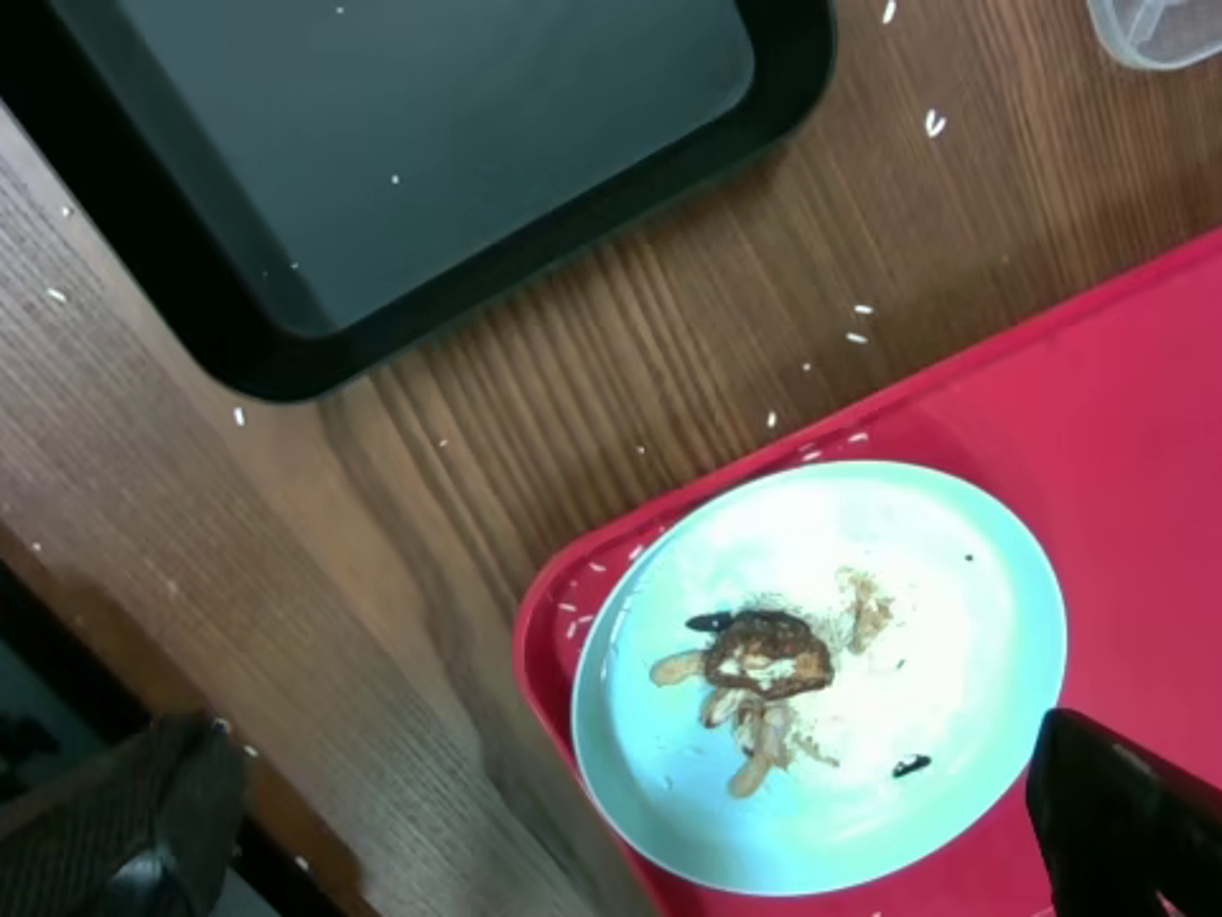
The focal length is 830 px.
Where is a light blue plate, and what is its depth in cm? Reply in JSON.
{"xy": [805, 839], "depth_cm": 33.6}
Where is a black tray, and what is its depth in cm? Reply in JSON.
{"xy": [268, 340], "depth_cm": 24.7}
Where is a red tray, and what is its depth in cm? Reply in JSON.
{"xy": [1197, 421], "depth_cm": 30.5}
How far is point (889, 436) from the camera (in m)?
0.292
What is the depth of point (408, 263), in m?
0.251
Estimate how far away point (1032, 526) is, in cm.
31.0
